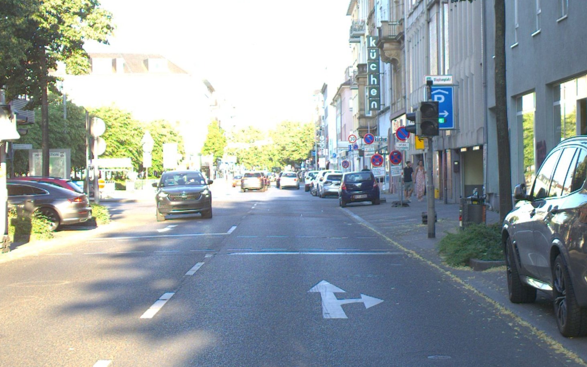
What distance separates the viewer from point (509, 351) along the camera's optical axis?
1155cm

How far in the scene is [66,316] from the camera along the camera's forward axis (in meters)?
14.5

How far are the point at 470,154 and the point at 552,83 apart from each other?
789 inches

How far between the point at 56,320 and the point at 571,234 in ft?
18.0

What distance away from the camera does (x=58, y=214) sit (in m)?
32.9

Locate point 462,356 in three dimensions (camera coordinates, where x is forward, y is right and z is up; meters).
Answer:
(11.35, 1.39, -1.42)

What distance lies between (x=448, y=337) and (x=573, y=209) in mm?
1616

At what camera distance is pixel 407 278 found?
1916cm

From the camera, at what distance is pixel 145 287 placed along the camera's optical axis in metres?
17.8

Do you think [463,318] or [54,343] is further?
[463,318]

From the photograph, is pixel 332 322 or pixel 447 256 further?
pixel 447 256

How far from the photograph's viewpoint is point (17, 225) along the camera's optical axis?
27330 millimetres

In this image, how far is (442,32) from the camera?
6234 centimetres

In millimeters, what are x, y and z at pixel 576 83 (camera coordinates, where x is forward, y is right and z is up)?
(32036, 6602, 2321)

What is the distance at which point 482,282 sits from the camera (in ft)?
58.9

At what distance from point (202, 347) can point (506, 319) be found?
12.1ft

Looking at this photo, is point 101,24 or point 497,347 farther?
point 101,24

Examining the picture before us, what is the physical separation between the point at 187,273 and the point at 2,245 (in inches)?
329

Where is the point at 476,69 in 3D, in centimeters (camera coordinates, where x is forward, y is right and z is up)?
(4911, 651, 403)

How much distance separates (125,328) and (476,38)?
123 ft

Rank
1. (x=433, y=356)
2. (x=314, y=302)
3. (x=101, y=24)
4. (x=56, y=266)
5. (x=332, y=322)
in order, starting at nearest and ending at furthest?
(x=433, y=356) → (x=332, y=322) → (x=314, y=302) → (x=56, y=266) → (x=101, y=24)

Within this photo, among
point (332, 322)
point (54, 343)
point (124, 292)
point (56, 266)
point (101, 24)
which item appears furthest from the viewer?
point (101, 24)

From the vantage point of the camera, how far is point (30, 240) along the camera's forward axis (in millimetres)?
31388
